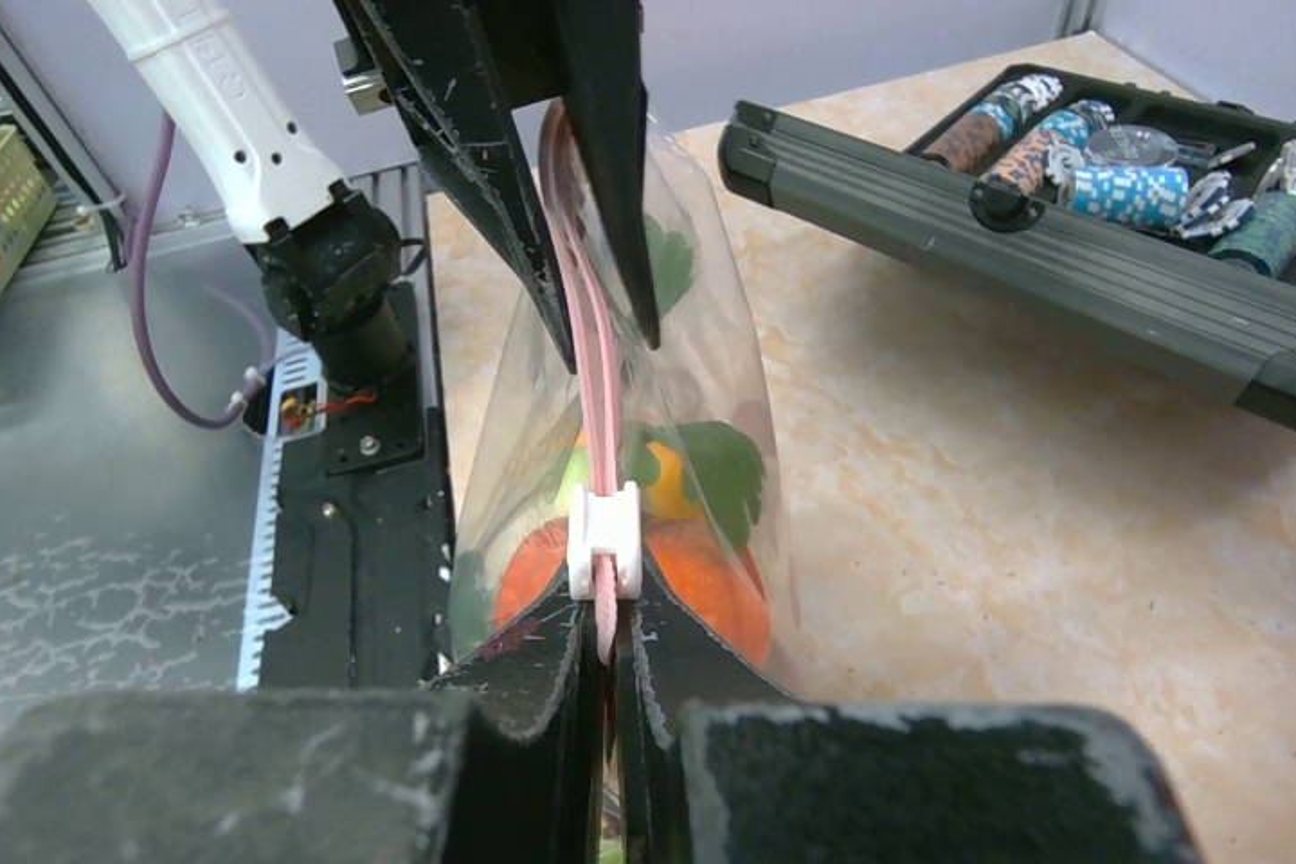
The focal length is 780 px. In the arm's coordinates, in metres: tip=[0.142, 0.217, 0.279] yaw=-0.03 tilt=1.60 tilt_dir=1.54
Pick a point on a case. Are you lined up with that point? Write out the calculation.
Case: pixel (1280, 350)
Spot straight below the gripper: (611, 544)
Error right in the picture ≈ 0.238 m
Error up in the picture ≈ 0.133 m
Picture right, in the arm's axes = (cos(yaw), sin(yaw)) = (cos(-0.03), sin(-0.03)) = (1.000, -0.030)
Picture up, in the arm's axes = (-sin(yaw), cos(yaw)) = (0.030, 1.000)
Move = error right * picture right + error up * picture up = 0.238 * (1.000, -0.030) + 0.133 * (0.030, 1.000) = (0.242, 0.126) m
Goal = tip + move = (0.142, 0.217) + (0.242, 0.126) = (0.384, 0.343) m
Distance to move = sqrt(0.242^2 + 0.126^2) = 0.273 m
Lined up (within 0.02 m)? 0.273 >= 0.02, so no
